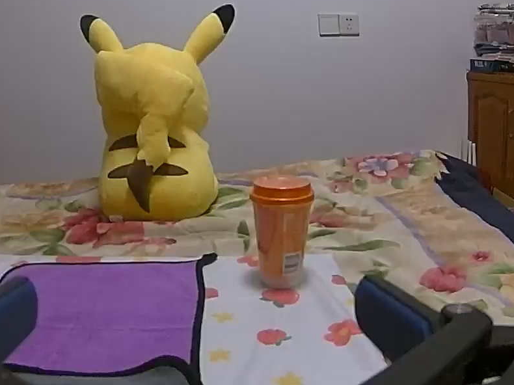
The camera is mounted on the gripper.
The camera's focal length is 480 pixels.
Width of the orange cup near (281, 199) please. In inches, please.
I'd say 2.5 in.
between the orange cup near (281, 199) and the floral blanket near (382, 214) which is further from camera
The floral blanket lies farther out.
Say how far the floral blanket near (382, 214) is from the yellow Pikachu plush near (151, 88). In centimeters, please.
That's roughly 50.6 cm.
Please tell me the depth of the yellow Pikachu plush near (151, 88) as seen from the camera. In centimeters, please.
About 87.7 cm.
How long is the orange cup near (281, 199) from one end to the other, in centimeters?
Looks like 14.2 cm.
